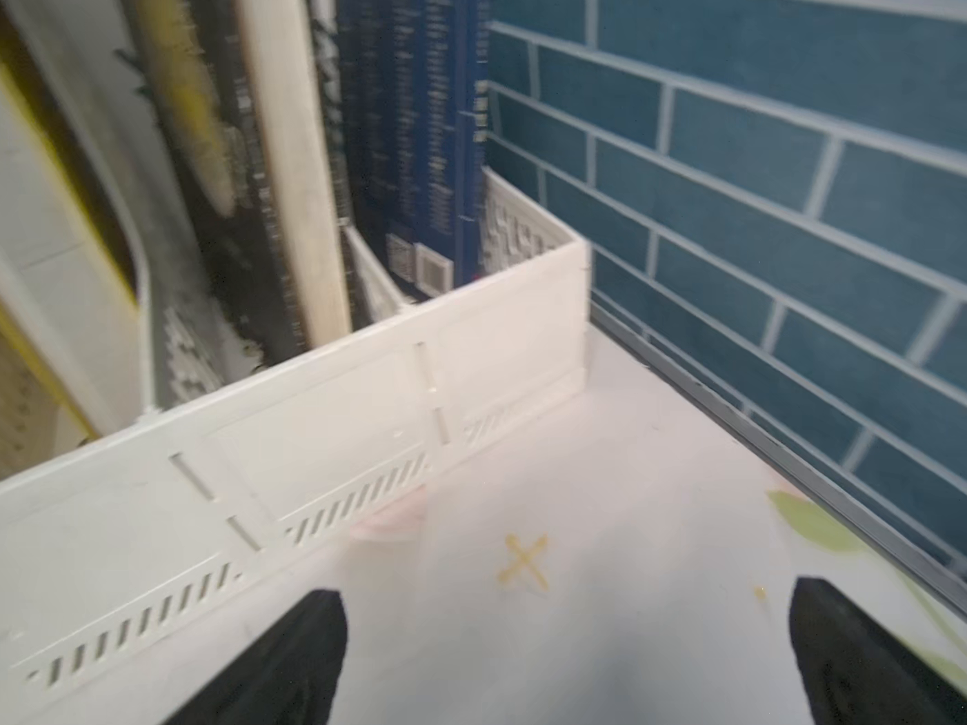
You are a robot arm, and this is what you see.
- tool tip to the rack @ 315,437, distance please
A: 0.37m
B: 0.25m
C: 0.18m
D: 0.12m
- D
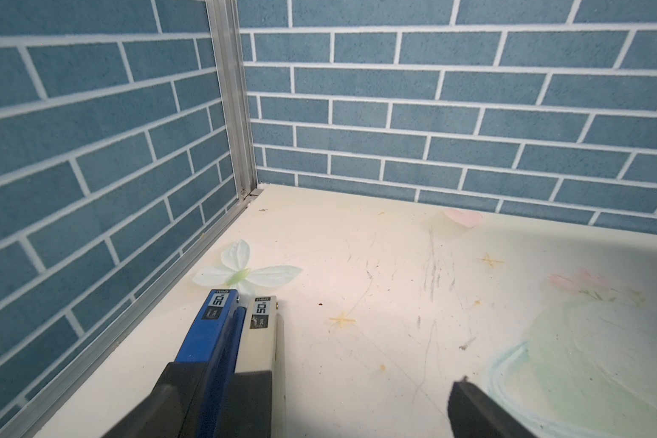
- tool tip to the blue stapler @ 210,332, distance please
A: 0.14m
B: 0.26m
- A
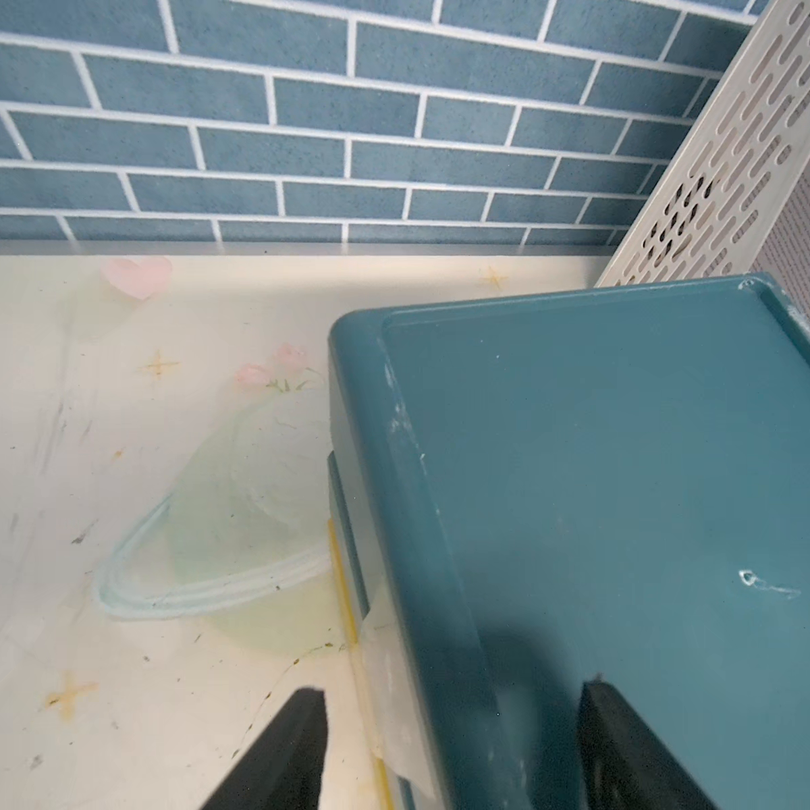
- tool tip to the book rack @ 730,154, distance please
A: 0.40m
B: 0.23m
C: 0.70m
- A
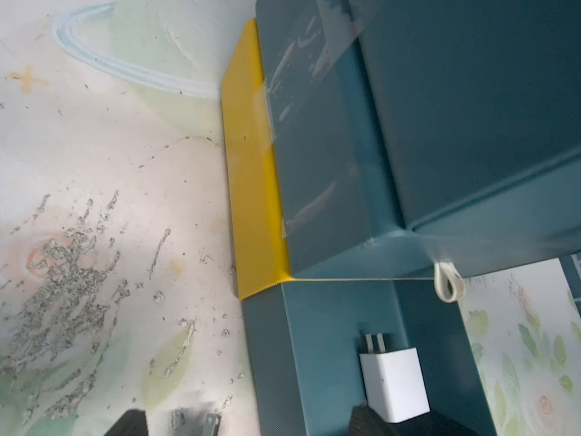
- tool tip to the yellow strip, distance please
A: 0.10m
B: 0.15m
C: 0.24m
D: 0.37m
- B
